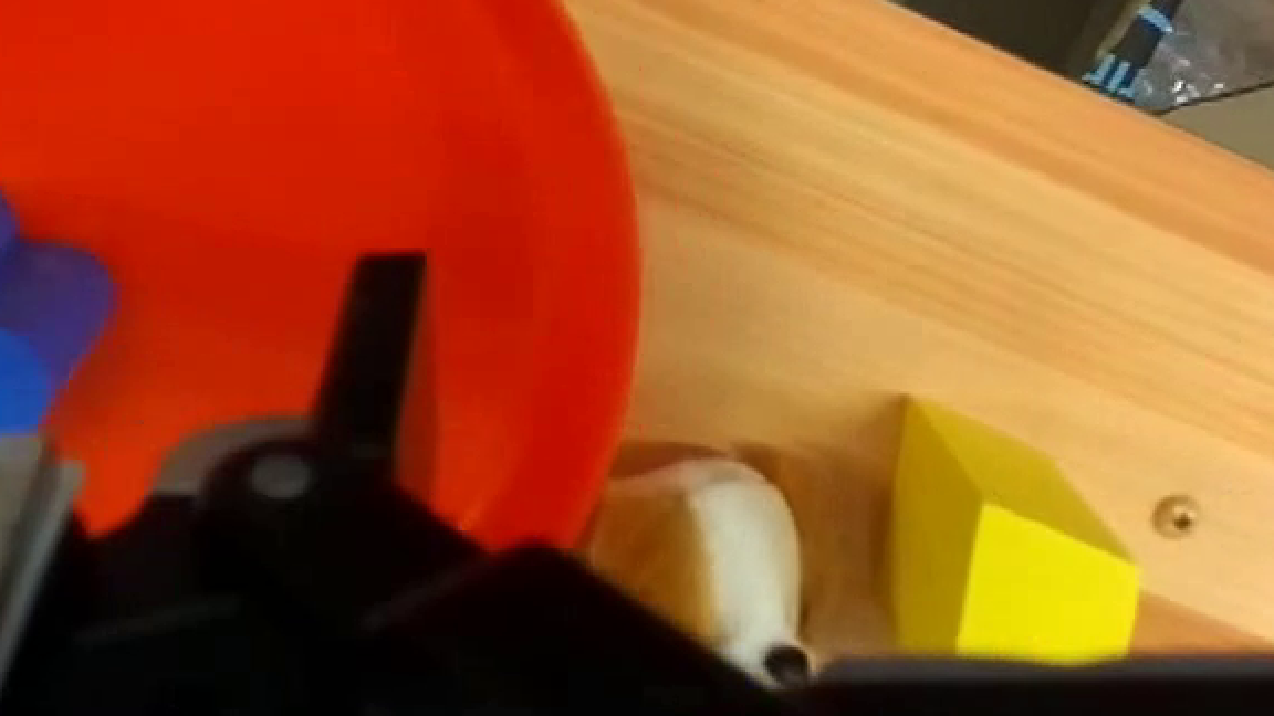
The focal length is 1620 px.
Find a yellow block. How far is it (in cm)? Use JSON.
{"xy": [1011, 573], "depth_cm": 25.2}
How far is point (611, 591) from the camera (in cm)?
9.5
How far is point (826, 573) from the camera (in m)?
0.292
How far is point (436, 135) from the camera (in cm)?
26.1
